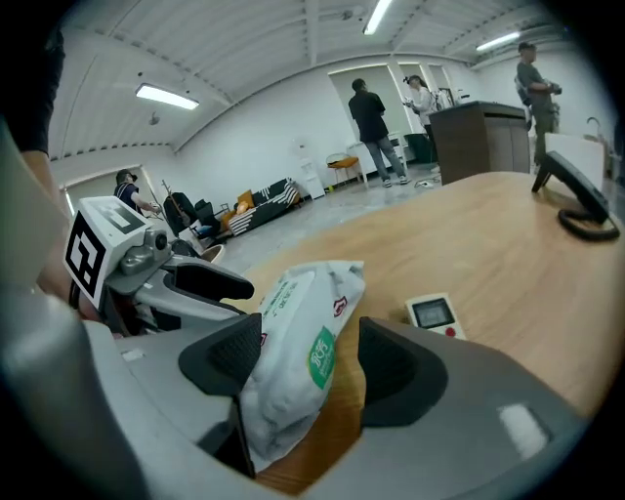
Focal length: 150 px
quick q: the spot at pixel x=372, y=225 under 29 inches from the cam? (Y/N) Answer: Y
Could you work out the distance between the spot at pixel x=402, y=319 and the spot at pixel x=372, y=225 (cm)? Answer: Around 21.6 centimeters.
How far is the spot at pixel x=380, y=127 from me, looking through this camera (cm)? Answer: Looks like 163.4 centimeters.
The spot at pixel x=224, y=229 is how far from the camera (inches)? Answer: 126.7 inches from the camera.
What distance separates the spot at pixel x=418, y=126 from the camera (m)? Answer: About 2.424 meters from the camera.
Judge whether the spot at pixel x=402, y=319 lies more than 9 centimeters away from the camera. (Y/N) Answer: Y
